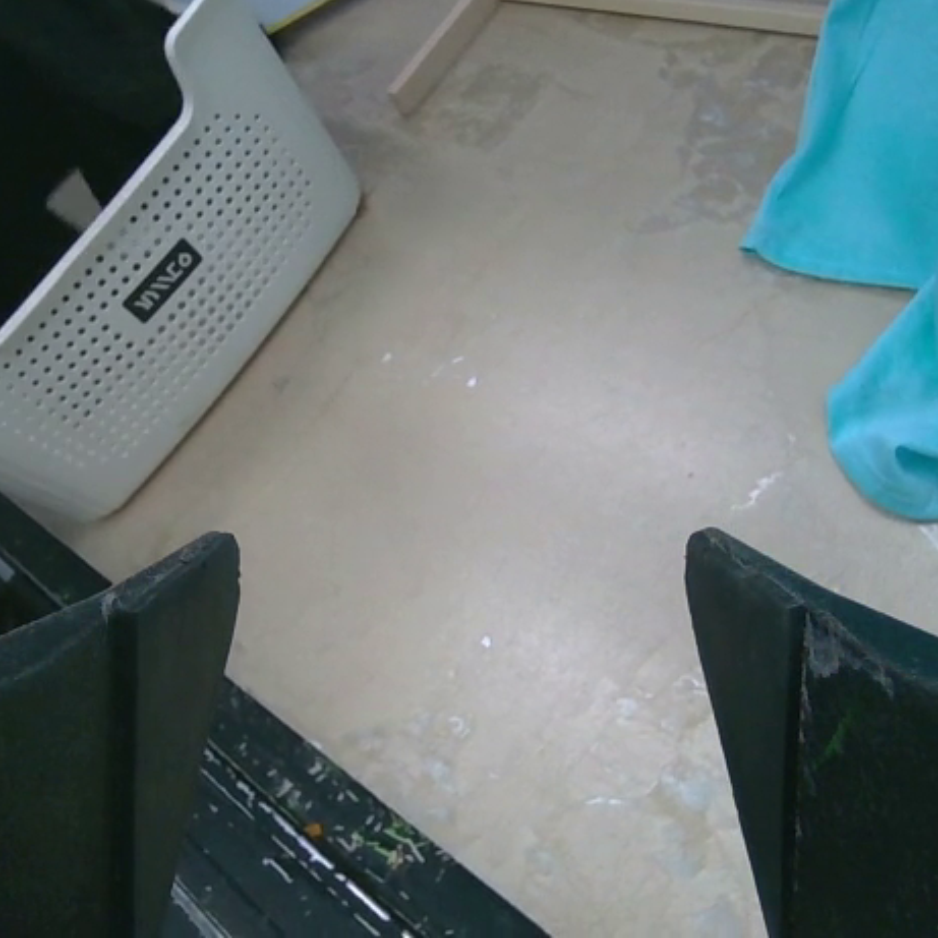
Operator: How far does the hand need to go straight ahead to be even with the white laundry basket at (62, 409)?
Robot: Approximately 25.4 cm.
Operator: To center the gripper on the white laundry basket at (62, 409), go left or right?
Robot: Left, as far as I can tell.
